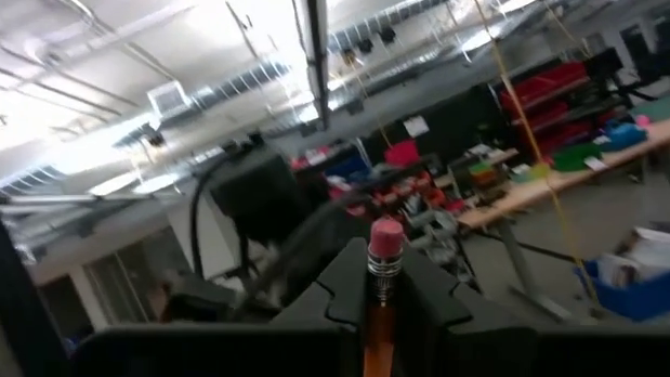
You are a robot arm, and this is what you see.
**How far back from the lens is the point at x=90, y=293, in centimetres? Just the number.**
449.7

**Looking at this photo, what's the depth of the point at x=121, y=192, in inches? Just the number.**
175.5

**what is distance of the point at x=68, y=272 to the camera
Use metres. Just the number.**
4.476

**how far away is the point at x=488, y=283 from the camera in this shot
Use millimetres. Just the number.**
2844

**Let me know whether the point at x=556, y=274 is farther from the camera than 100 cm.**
yep

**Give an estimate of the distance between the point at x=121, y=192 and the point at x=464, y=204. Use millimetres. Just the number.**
4173

